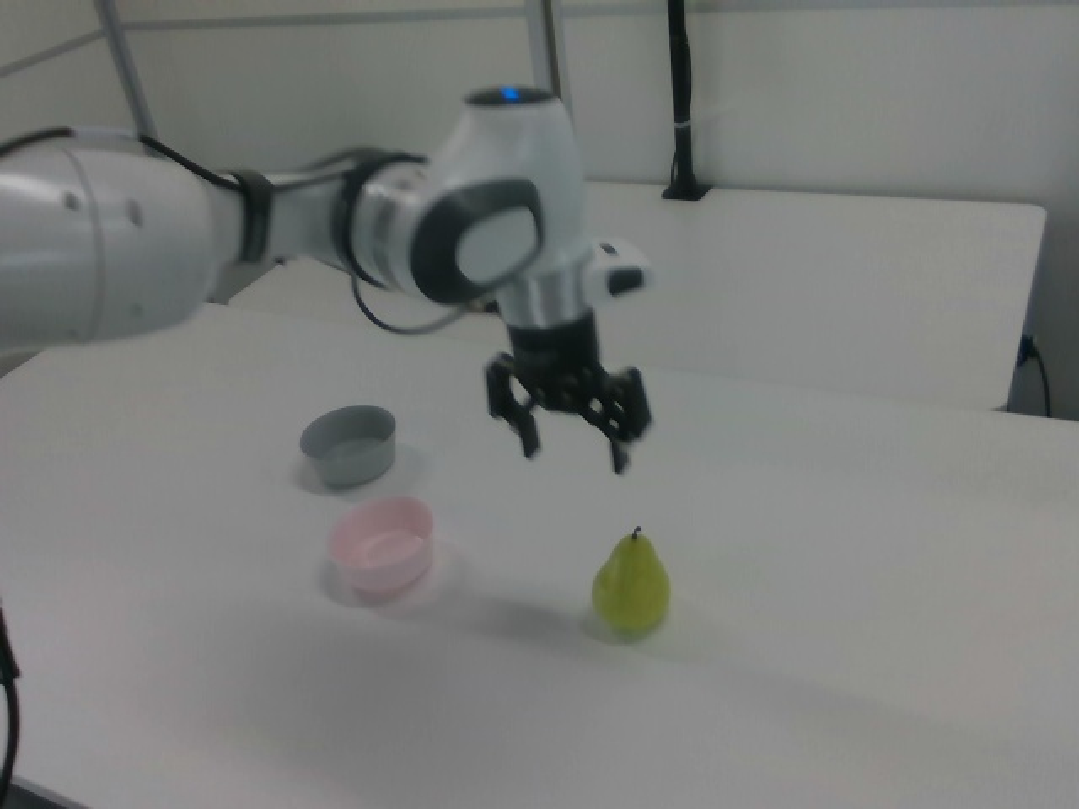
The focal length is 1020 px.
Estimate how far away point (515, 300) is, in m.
0.80
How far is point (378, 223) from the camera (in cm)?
71.5
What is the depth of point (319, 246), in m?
0.77
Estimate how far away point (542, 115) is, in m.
0.73
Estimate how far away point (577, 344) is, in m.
0.83
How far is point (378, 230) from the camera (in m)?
0.71
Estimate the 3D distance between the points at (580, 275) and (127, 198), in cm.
35.7
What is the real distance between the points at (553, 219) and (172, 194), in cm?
29.3
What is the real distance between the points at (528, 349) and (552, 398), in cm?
7.2
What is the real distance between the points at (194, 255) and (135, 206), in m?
0.04
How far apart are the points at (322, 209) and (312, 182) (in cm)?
2.1
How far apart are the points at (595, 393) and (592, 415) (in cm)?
2.0
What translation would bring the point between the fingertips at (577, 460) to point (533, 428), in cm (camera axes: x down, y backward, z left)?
-2.9, -0.9, 4.0
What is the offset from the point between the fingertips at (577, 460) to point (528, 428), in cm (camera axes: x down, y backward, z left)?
-2.9, 0.0, 4.5
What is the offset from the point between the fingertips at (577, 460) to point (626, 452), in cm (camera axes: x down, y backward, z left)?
-1.0, 4.5, -4.1
